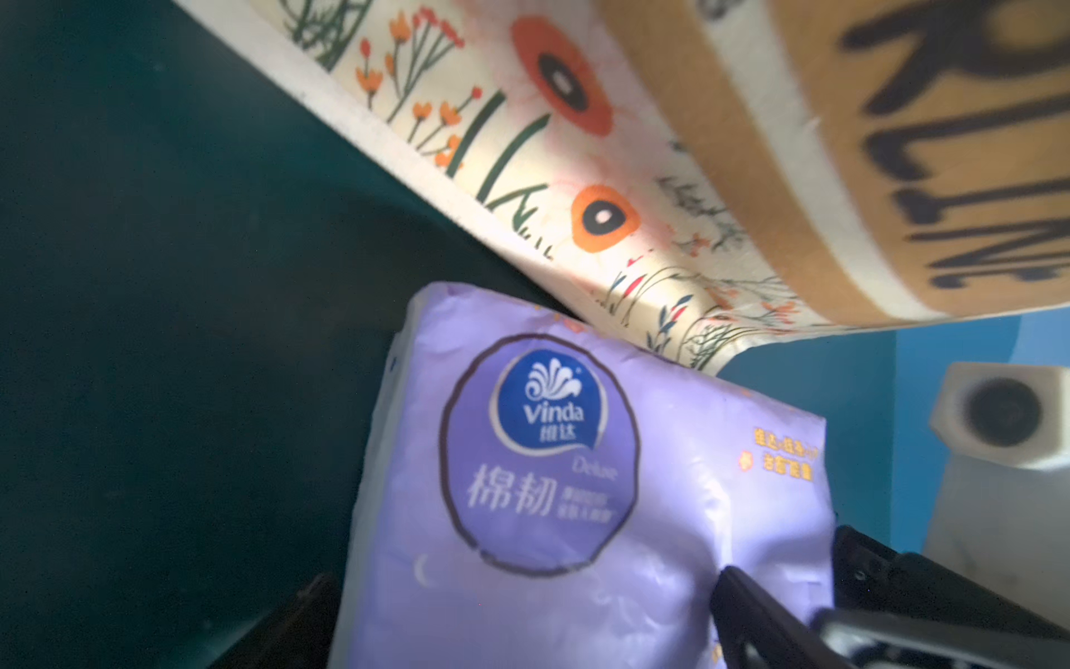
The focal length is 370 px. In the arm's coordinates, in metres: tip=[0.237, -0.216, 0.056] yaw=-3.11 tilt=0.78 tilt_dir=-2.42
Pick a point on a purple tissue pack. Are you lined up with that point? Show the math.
Purple tissue pack: pixel (574, 475)
Going straight down, the gripper lands at: (531, 556)
Gap right in the image ≈ 0.002 m
Gap up in the image ≈ 0.023 m
Image right, in the arm's axes = (cos(yaw), sin(yaw)) = (cos(-3.11), sin(-3.11)) = (-1.000, -0.032)
Image up, in the arm's axes = (-sin(yaw), cos(yaw)) = (0.032, -1.000)
Move = gap right * image right + gap up * image up = 0.002 * (-1.000, -0.032) + 0.023 * (0.032, -1.000) = (-0.001, -0.023) m
New position = tip + move = (0.237, -0.216) + (-0.001, -0.023) = (0.236, -0.239) m
Length of the move = sqrt((-0.001)^2 + (-0.023)^2) = 0.023 m
Lined up (within 0.02 m)? 0.023 >= 0.02, so no
